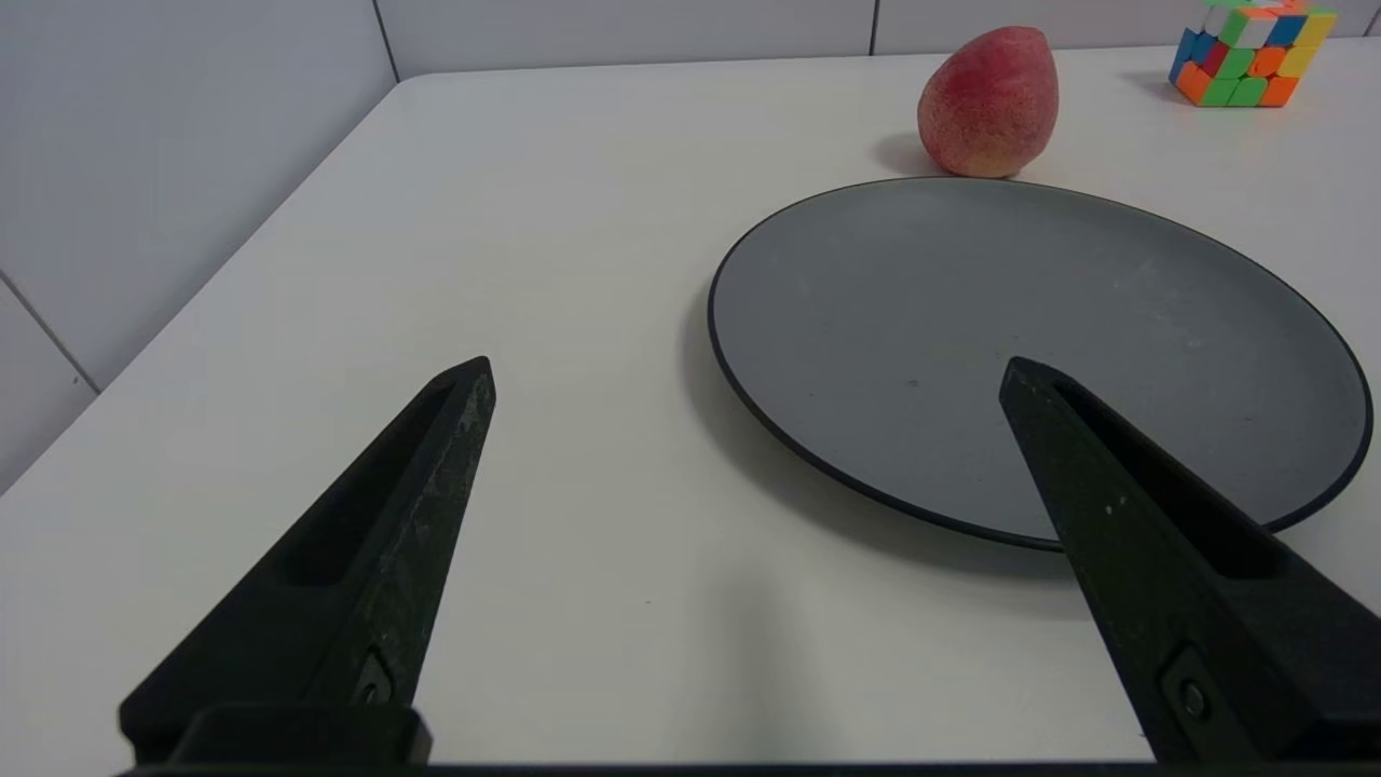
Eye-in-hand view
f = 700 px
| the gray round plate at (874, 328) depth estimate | 272 millimeters |
